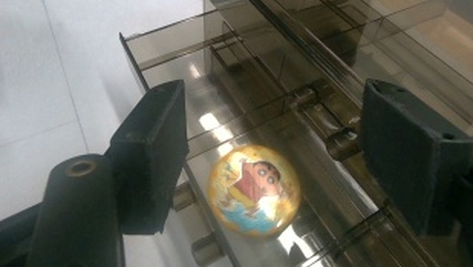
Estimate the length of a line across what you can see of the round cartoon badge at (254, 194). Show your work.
Real span ~ 4.2 cm
Opposite edges: (254, 146), (254, 235)
Apparent span = 235 - 146 = 89 px
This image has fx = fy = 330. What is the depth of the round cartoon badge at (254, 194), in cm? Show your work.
Distance = focal length * real span / apparent span = 330 * 4.2 / 89 = 15.6 cm
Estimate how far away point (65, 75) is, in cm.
25.0
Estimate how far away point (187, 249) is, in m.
0.176
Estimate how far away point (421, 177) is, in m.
0.072
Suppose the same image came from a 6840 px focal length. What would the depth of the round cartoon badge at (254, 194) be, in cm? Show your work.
Distance = focal length * real span / apparent span = 6840 * 4.2 / 89 = 322.8 cm
